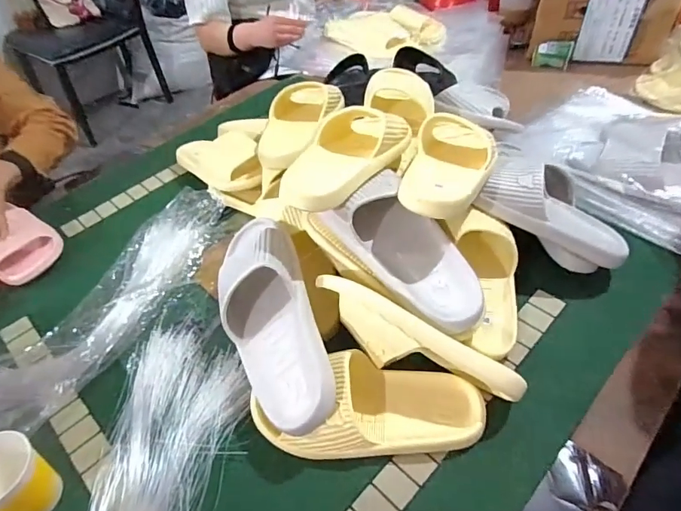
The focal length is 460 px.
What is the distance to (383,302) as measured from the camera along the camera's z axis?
482mm

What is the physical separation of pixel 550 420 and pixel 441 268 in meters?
0.20

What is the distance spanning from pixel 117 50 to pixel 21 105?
1.76 meters

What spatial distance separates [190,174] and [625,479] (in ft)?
2.53

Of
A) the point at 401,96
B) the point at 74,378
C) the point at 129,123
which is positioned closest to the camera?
the point at 74,378

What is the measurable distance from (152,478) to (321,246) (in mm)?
317

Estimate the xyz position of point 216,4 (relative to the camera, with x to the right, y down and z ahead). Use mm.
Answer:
(-333, -675, 1232)

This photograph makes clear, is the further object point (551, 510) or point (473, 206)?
point (473, 206)

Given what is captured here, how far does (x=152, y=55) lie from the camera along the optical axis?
92.11 inches

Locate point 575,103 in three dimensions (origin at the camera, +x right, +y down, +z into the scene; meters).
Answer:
(0.461, -0.298, 0.901)

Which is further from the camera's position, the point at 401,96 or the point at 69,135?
the point at 69,135

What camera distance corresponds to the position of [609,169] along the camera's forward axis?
29.60 inches

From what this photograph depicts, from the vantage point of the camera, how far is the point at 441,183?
52.8 centimetres

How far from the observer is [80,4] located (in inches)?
81.09

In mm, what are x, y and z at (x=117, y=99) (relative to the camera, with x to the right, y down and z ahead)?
(-1189, -828, 2440)

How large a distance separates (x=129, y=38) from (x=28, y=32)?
0.42 m

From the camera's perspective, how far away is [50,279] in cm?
72.1

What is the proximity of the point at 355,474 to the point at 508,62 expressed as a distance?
1.09 m

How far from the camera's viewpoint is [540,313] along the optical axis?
599 mm

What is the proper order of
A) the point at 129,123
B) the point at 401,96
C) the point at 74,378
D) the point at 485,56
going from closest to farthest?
1. the point at 74,378
2. the point at 401,96
3. the point at 485,56
4. the point at 129,123

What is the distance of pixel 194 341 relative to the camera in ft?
1.98

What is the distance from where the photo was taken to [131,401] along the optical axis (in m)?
0.54

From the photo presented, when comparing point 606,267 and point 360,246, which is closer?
point 360,246
